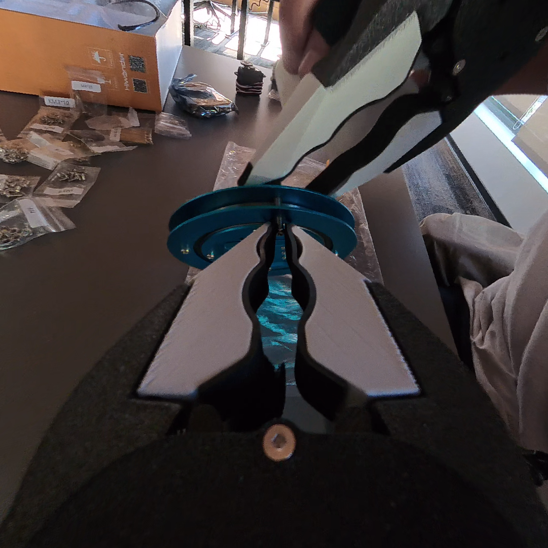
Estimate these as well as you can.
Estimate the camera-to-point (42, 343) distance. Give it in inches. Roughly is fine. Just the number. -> 7
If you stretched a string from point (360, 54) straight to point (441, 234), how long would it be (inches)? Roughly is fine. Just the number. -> 18
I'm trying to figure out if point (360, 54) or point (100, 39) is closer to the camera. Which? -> point (360, 54)
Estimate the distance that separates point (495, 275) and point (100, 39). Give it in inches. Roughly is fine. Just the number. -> 25
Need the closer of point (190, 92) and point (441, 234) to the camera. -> point (190, 92)
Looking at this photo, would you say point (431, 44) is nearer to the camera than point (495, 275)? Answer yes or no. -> yes
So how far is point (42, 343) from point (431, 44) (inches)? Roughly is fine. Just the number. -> 10
